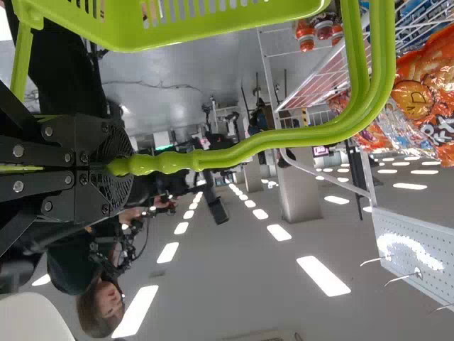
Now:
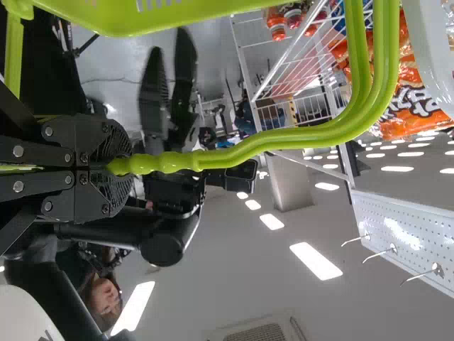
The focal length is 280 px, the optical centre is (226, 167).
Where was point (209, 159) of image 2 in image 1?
moved
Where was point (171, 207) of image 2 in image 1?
moved
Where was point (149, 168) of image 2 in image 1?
moved
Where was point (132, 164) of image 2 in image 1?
moved
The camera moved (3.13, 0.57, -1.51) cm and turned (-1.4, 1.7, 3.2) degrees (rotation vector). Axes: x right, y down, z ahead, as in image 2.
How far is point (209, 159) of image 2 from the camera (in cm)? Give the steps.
Match in image 1: it moved, so can't triangulate
Depth by eye ≈ 16.2 cm
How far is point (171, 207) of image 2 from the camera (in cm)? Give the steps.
Match in image 1: it moved, so can't triangulate
Depth by eye ≈ 42.2 cm
